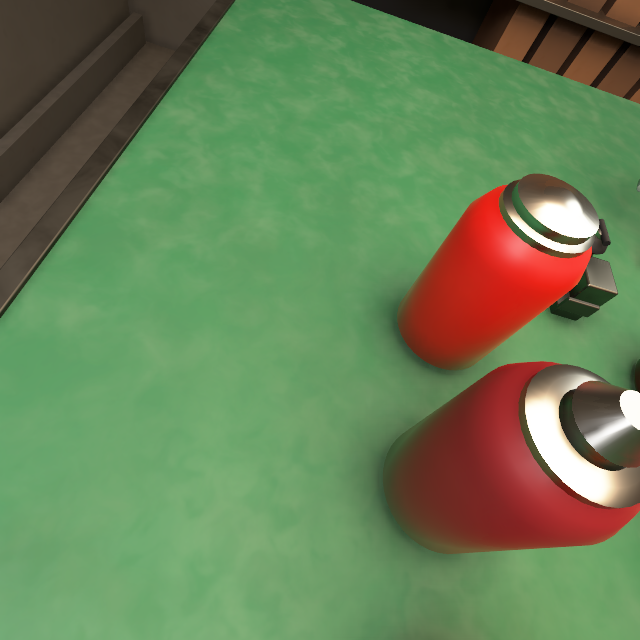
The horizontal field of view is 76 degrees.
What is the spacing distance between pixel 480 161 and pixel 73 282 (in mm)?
571

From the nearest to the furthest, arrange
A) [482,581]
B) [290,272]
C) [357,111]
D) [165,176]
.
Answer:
[482,581] < [290,272] < [165,176] < [357,111]

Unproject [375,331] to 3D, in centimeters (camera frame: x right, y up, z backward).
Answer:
(5.7, -1.2, -41.8)

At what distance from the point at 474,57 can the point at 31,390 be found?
92.4 centimetres

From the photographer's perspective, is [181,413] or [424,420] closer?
[424,420]

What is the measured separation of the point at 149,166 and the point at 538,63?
149.7cm

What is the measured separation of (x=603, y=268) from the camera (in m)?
0.484

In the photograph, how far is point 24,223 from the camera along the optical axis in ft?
4.212

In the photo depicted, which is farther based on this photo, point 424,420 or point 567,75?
point 567,75

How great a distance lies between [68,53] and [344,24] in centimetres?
132.7

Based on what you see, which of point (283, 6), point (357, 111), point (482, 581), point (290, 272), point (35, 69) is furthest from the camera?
point (35, 69)

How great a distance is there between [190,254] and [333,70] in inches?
17.58

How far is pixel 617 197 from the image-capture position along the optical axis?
659mm

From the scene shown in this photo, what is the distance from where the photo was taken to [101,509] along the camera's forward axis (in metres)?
0.288

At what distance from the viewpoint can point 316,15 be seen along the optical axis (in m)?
0.749

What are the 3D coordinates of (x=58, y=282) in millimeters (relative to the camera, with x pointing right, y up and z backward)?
(-235, 34, -368)

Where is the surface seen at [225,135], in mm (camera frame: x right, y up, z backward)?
(-121, 236, -521)

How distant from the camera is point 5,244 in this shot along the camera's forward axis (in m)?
1.232

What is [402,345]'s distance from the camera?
417mm

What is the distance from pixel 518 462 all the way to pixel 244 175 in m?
0.425

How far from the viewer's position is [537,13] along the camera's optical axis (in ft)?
4.212

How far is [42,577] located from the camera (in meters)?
0.262

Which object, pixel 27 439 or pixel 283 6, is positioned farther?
pixel 283 6
